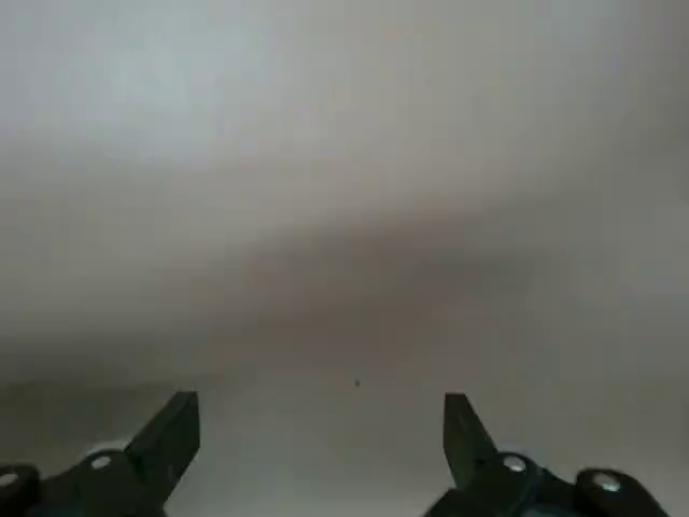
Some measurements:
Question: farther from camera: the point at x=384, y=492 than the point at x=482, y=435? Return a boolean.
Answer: true

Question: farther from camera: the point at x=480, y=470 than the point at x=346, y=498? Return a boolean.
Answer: false

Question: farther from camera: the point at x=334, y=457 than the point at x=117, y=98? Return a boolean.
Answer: true

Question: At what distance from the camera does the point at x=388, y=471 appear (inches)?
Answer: 13.6

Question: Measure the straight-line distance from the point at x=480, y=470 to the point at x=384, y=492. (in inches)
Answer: 11.6

